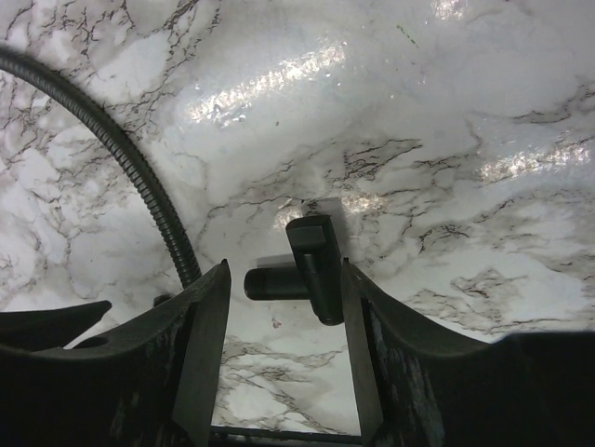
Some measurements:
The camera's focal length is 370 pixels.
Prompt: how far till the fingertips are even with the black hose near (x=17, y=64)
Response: 5.6 in

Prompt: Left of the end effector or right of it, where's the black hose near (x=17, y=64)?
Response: left

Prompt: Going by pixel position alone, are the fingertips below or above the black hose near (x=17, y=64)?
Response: below

